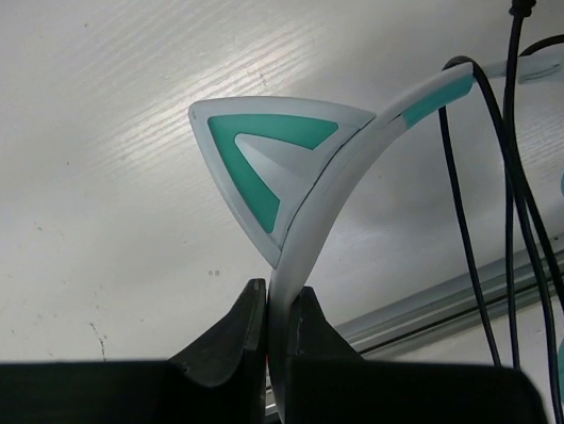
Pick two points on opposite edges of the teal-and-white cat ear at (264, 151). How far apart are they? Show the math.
Actual span ≈ 4.0 cm
Edge pixels: (193, 104), (313, 184)
Span in pixels = √((313 − 193)² + (184 − 104)²) = 144 px
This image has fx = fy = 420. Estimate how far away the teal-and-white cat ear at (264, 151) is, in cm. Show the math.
Depth = focal length × actual span ÷ span in pixels = 420 × 4.0 ÷ 144 = 11.7 cm
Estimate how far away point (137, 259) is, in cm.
31.4
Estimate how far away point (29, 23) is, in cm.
25.3
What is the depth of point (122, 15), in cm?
24.8
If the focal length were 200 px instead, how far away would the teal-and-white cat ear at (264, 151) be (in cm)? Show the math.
Depth = focal length × actual span ÷ span in pixels = 200 × 4.0 ÷ 144 = 5.6 cm
